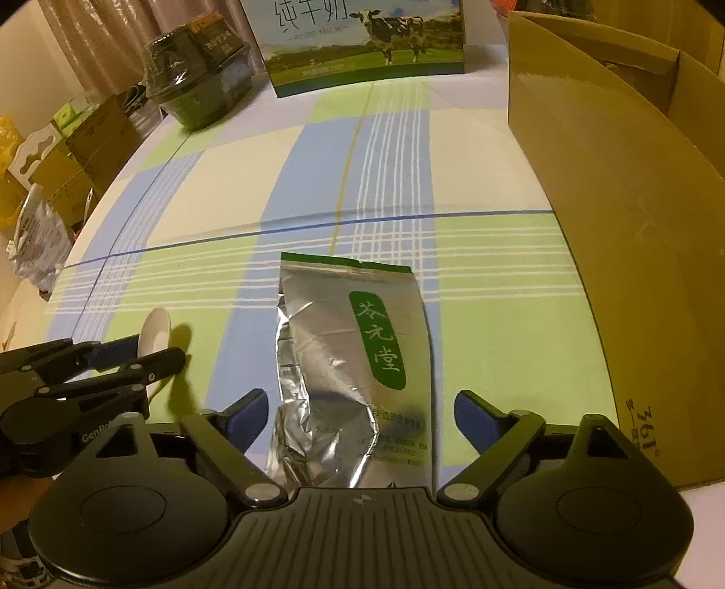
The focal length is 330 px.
Q1. How far would I have to move to get from the spoon at (x=154, y=331) to the open cardboard box at (x=612, y=204) in a straight line?
A1. 0.299 meters

Q2. If I'm looking through this camera, how far away is the open cardboard box at (x=612, y=204)?
A2. 0.131 meters

Q3. What's the spatial distance between the point at (x=434, y=201) and the point at (x=553, y=416)?
A3. 0.176 meters

